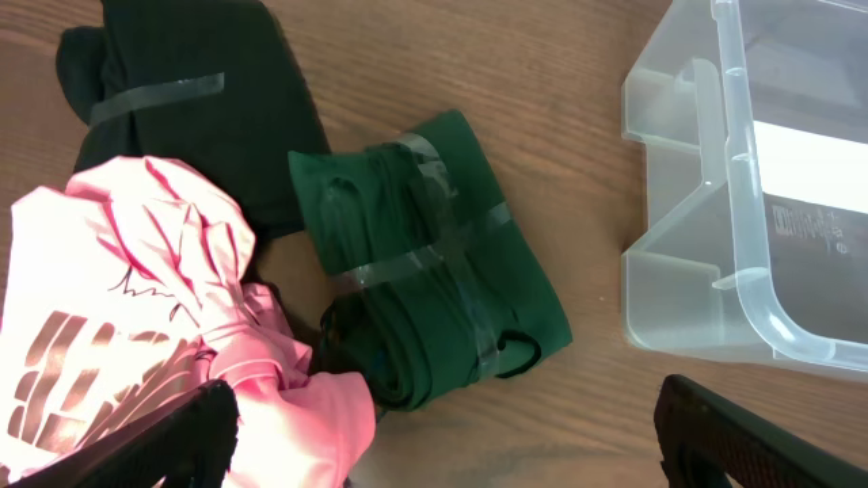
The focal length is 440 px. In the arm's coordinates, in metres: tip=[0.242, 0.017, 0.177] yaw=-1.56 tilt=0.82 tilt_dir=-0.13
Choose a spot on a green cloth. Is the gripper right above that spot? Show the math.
Green cloth: pixel (399, 336)
Where the gripper would land: (390, 404)
Offset right in the image ≈ 0.002 m
Offset up in the image ≈ 0.034 m
Image right, in the arm's axes = (cos(yaw), sin(yaw)) = (cos(-1.56), sin(-1.56)) = (0.011, -1.000)
Image up, in the arm's axes = (-sin(yaw), cos(yaw)) = (1.000, 0.011)
Move = offset right · image right + offset up · image up = 0.002 · (0.011, -1.000) + 0.034 · (1.000, 0.011) = (0.034, -0.002) m
New position = tip + move = (0.242, 0.017) + (0.034, -0.002) = (0.276, 0.015) m
Length of the move = √(0.034² + (-0.002)²) = 0.034 m
Lined up (within 0.02 m)? 0.034 ≥ 0.02, so no
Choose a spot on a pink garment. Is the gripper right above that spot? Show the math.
Pink garment: pixel (133, 319)
Where the gripper would land: (390, 404)
Offset right in the image ≈ -0.134 m
Offset up in the image ≈ 0.039 m
Image right, in the arm's axes = (cos(yaw), sin(yaw)) = (cos(-1.56), sin(-1.56)) = (0.011, -1.000)
Image up, in the arm's axes = (-sin(yaw), cos(yaw)) = (1.000, 0.011)
Move = offset right · image right + offset up · image up = -0.134 · (0.011, -1.000) + 0.039 · (1.000, 0.011) = (0.038, 0.134) m
New position = tip + move = (0.242, 0.017) + (0.038, 0.134) = (0.280, 0.151) m
Length of the move = √(0.038² + 0.134²) = 0.139 m
Lined up (within 0.02 m)? 0.139 ≥ 0.02, so no
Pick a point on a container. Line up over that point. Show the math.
Container: pixel (746, 263)
Where the gripper would land: (390, 404)
Offset right in the image ≈ 0.143 m
Offset up in the image ≈ 0.057 m
Image right, in the arm's axes = (cos(yaw), sin(yaw)) = (cos(-1.56), sin(-1.56)) = (0.011, -1.000)
Image up, in the arm's axes = (-sin(yaw), cos(yaw)) = (1.000, 0.011)
Move = offset right · image right + offset up · image up = 0.143 · (0.011, -1.000) + 0.057 · (1.000, 0.011) = (0.059, -0.142) m
New position = tip + move = (0.242, 0.017) + (0.059, -0.142) = (0.301, -0.125) m
Length of the move = √(0.059² + (-0.142)²) = 0.154 m
Lined up before the move (within 0.02 m)? 0.154 ≥ 0.02, so no
